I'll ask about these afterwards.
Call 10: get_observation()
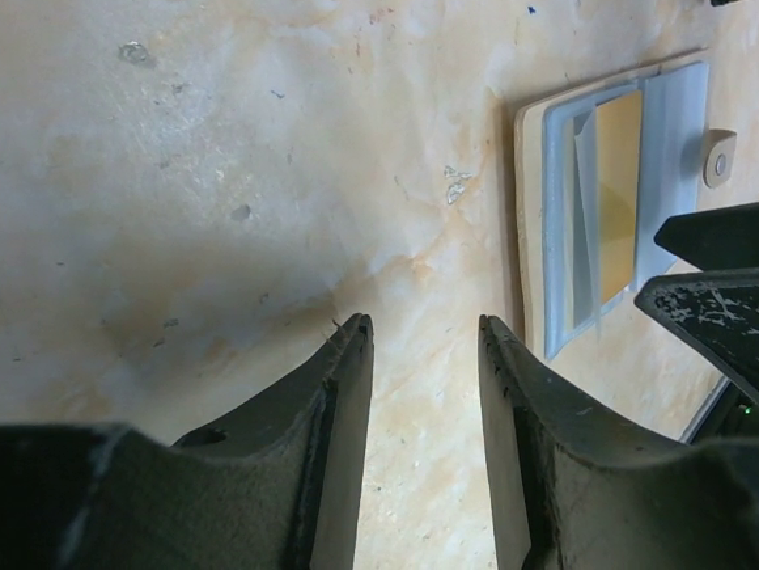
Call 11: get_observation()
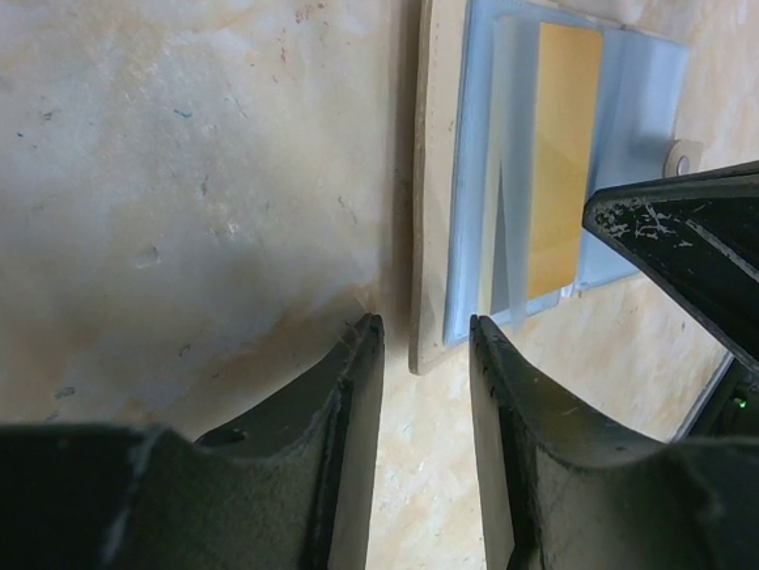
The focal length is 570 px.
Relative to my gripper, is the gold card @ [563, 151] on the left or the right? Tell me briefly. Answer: From what I can see, right.
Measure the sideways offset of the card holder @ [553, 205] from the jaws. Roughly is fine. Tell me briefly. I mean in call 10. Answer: Should be 2 inches right.
